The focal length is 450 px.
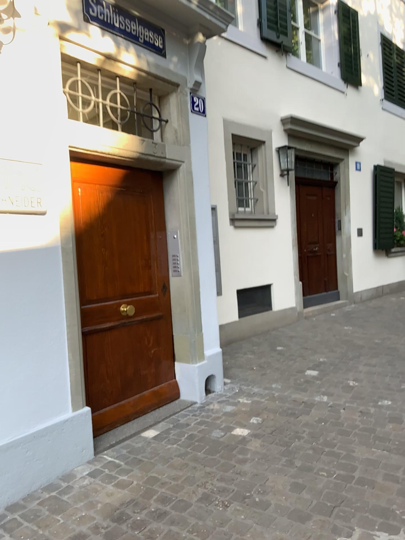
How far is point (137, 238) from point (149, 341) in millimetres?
789

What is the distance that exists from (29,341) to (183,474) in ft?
3.52

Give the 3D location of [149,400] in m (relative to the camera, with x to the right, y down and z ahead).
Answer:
(-0.38, 1.01, 3.32)

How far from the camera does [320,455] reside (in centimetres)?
248

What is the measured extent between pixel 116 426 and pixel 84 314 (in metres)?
0.77

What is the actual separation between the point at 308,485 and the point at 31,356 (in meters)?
1.56

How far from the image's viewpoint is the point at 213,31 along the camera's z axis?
3.60 meters

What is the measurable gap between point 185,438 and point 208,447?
0.19m

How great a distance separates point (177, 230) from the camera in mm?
3510

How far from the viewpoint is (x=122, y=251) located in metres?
3.24

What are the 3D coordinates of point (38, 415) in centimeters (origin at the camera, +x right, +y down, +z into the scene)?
(-88, 81, 242)

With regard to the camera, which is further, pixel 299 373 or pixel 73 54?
pixel 299 373

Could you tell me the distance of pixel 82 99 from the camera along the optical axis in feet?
11.8

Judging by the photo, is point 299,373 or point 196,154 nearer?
point 196,154

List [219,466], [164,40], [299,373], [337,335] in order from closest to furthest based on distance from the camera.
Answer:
[219,466], [164,40], [299,373], [337,335]

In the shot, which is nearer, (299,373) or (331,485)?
(331,485)

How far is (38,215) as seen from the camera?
8.02 ft

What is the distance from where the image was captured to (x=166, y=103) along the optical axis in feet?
11.5

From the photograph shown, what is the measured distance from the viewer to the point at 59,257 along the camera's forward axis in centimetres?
257

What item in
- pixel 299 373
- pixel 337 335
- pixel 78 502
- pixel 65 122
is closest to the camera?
pixel 78 502

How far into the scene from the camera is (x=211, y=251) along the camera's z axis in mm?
3828

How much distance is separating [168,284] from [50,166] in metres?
1.37

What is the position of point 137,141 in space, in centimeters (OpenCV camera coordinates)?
(-44, -84, 308)
